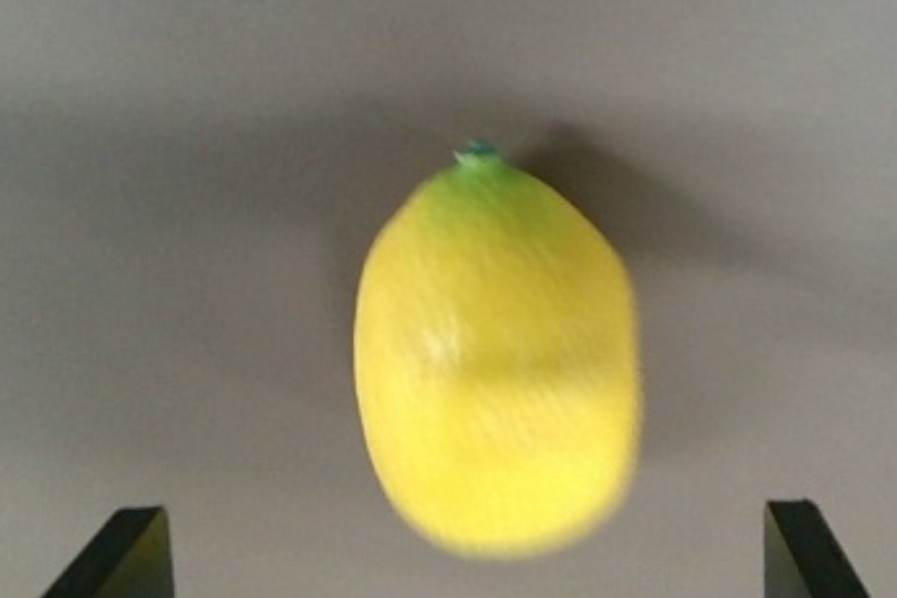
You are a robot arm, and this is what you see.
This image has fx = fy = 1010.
Prompt: Where do I need to move, side to side and up and down, to be pointing at the lemon? Round it.
Response: Right by 0 centimetres and up by 2 centimetres.

Prompt: depth of the lemon
Options: 6 centimetres | 19 centimetres | 11 centimetres | 4 centimetres
Response: 19 centimetres

